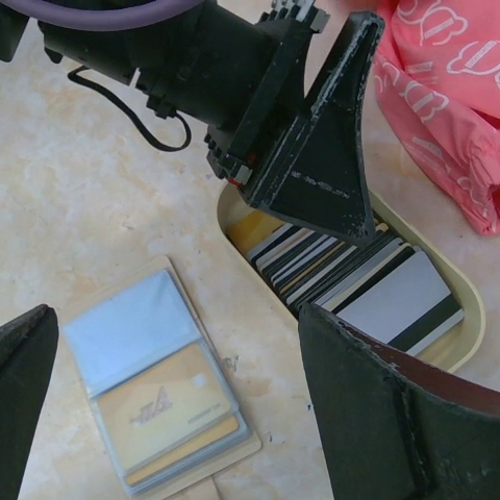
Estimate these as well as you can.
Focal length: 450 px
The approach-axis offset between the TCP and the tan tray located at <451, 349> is 56 mm.
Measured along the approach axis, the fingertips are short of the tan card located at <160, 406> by 40 mm.
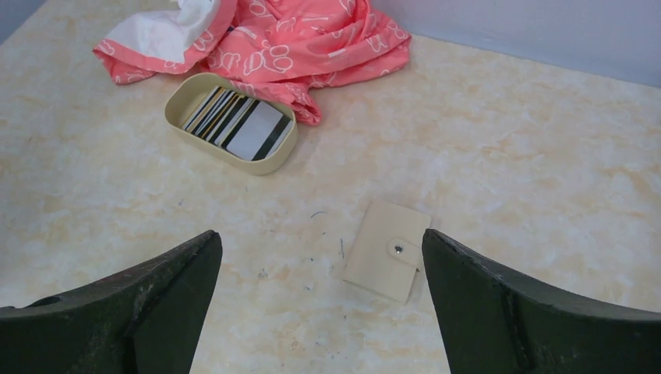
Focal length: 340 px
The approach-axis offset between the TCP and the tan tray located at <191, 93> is 350 mm.
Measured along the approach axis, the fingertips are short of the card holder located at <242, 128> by 272 mm.
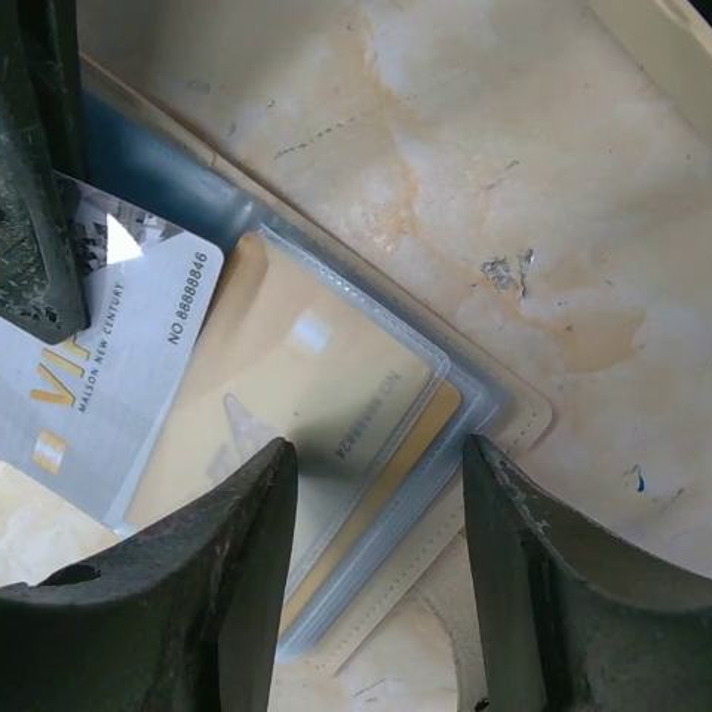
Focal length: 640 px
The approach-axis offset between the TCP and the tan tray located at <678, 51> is 30 mm.
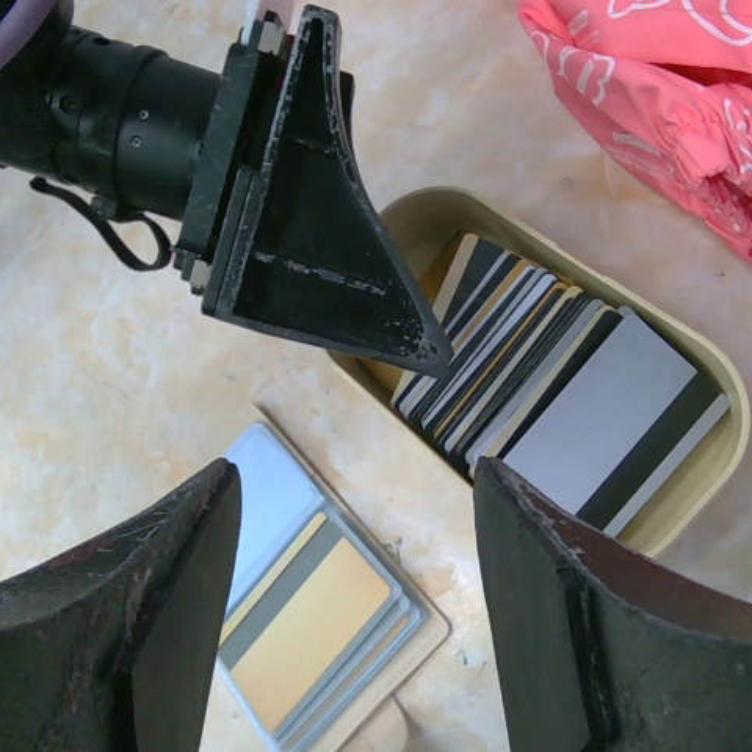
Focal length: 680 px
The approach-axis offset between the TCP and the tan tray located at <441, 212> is 191 mm.
